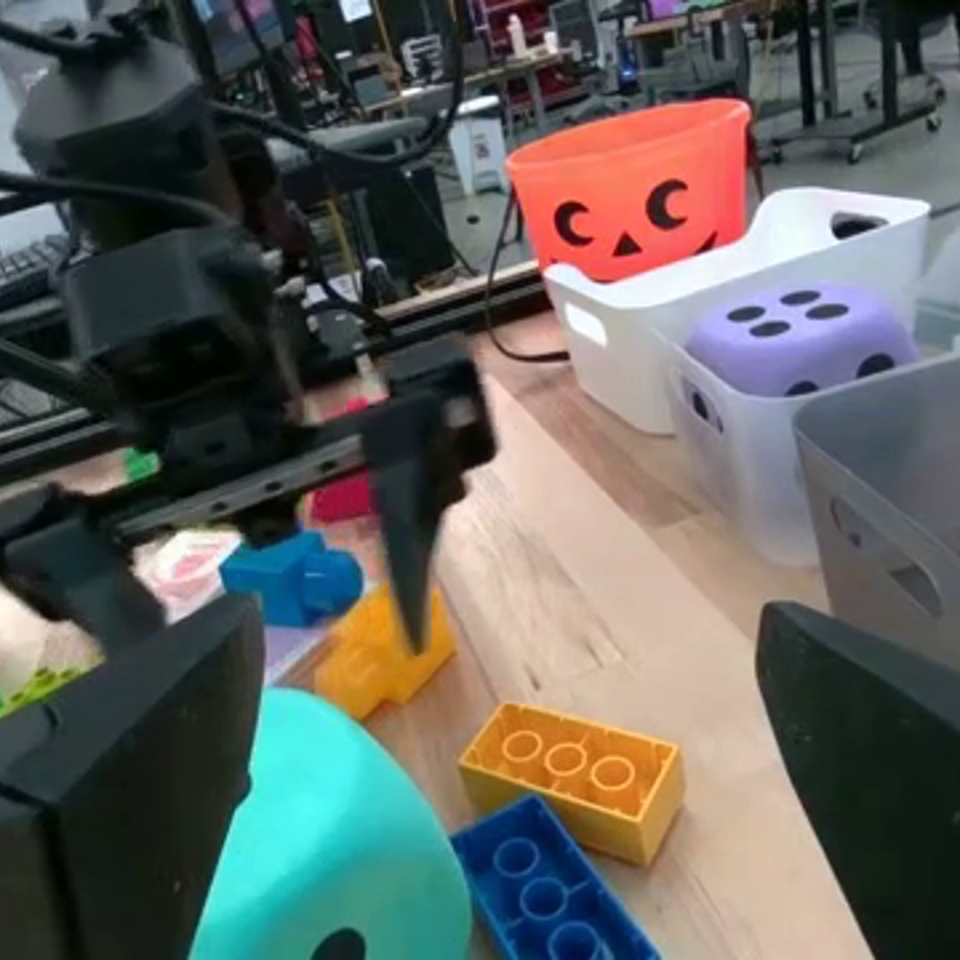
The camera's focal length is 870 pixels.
Suppose I rotate this shot 90° counterclockwise to make it portrait. Will the yellow brick near (x=601, y=772) sit lower or higher in the frame than the die near (x=801, y=337)? -> Lower
Discarding the one that sits higher in the picture, which of the yellow brick near (x=601, y=772) or the die near (x=801, y=337) is kept? -> The yellow brick
For a person facing the camera, which one is on their left, the blue brick near (x=553, y=916) or the die near (x=801, y=337)? -> The die
If a gradient fades the image to black at its top edge, which of the yellow brick near (x=601, y=772) or the die near (x=801, y=337) would be dimmed more? -> The die
In a depth map where nearer surfaces are rendered brighter, which of the die near (x=801, y=337) or the blue brick near (x=553, y=916) would appear brighter? -> The blue brick
